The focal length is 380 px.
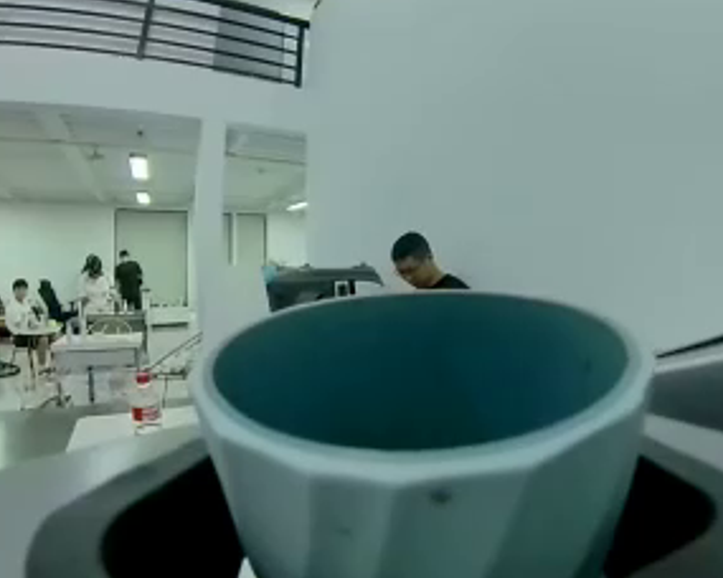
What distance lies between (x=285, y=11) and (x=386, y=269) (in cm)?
453.2

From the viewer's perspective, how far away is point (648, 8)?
0.894 meters

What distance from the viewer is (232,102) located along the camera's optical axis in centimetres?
306.5

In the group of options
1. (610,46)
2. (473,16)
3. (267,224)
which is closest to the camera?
(610,46)

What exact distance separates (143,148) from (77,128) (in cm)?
79.6

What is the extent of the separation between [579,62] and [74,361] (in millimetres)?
3782

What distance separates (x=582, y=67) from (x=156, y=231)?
21.784ft

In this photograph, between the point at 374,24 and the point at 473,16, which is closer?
the point at 473,16

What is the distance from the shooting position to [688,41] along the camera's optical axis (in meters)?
0.816

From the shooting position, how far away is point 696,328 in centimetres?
94.4

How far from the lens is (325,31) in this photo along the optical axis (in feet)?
9.904

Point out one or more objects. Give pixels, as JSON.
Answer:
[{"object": "round blue-grey cup", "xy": [424, 465]}]

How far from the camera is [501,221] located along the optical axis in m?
1.572

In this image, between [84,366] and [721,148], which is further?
[84,366]

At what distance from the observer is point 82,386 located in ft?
9.694

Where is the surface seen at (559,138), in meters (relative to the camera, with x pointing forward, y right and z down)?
(1.287, 0.765, -0.578)

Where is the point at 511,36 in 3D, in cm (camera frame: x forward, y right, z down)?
(140.7, 65.7, -113.1)

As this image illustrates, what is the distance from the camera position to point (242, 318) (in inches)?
30.18
